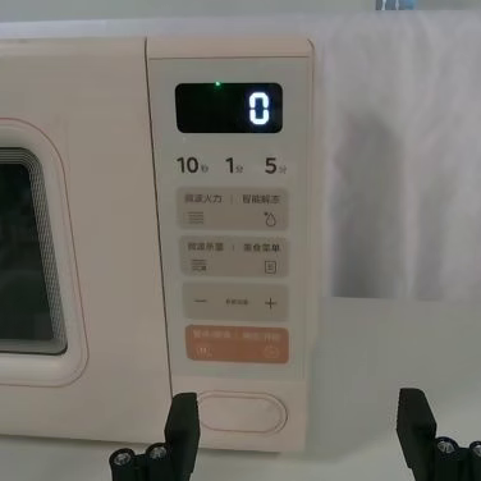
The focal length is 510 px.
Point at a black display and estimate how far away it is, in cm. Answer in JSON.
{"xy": [214, 106], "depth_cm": 24.7}
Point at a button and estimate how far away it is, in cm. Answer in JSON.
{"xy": [242, 413], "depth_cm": 30.3}
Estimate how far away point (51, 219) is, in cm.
27.6
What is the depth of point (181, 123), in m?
0.25
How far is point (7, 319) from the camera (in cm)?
30.3
